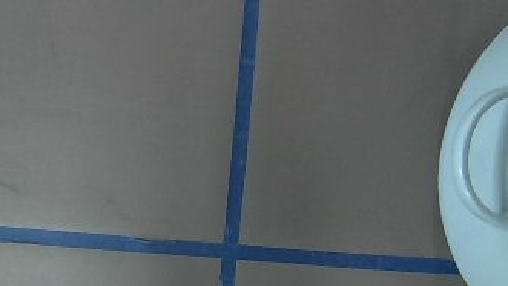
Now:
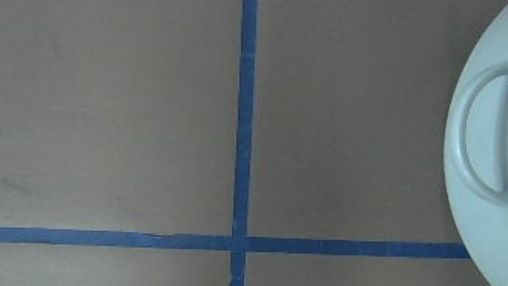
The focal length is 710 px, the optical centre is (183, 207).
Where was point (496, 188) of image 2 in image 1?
[494, 210]
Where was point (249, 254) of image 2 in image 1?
[239, 262]
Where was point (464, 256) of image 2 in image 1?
[453, 272]
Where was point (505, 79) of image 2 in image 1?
out of view
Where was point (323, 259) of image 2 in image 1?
[313, 269]
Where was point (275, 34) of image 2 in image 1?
[275, 42]
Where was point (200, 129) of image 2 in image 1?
[195, 135]
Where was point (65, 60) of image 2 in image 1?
[61, 58]
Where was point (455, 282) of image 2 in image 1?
out of view
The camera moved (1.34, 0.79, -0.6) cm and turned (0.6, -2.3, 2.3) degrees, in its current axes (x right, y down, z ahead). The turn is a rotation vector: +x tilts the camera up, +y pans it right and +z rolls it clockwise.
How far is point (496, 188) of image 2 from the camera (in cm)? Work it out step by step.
Match in image 1: (494, 210)
Lens distortion: small
Without the rotation = (494, 210) rotated by (-0.6, 2.3, -2.3) degrees = (529, 204)
Parallax in x = 529 - 496 = 33 px
Pixels from centre = 529 - 183 = 346 px
Depth = (focal length * move right - pixels from centre * move ahead) / parallax = (710 * 1.34 - 346 * (-0.6)) / 33 = (951.4 - (-207.6)) / 33 = 1159 / 33 = 35.1 cm
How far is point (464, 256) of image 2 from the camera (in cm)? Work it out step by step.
Match in image 1: (453, 272)
Lens distortion: small
Without the rotation = (453, 272) rotated by (-0.6, 2.3, -2.3) degrees = (489, 269)
Parallax in x = 489 - 464 = 25 px
Pixels from centre = 489 - 183 = 306 px
Depth = (focal length * move right - pixels from centre * move ahead) / parallax = (710 * 1.34 - 306 * (-0.6)) / 25 = (951.4 - (-183.6)) / 25 = 1135 / 25 = 45.4 cm
